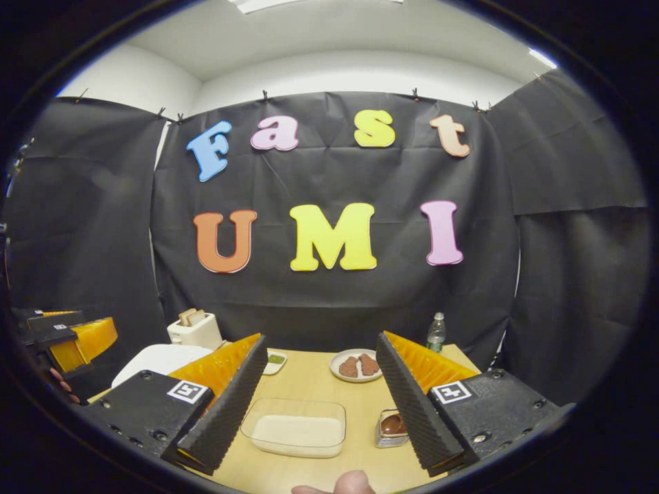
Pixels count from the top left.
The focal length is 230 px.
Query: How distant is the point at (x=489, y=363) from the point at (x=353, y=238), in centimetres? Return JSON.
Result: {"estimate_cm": 109.7}
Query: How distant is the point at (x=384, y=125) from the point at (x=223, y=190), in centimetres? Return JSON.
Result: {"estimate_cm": 87.8}
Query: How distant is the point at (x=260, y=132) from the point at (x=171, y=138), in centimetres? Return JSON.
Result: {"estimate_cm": 49.4}
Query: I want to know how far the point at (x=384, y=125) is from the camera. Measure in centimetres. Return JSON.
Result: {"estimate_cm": 94.7}
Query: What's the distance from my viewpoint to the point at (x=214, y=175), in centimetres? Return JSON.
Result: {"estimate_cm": 89.1}
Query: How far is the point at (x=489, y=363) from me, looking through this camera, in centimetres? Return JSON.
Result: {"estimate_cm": 79.4}
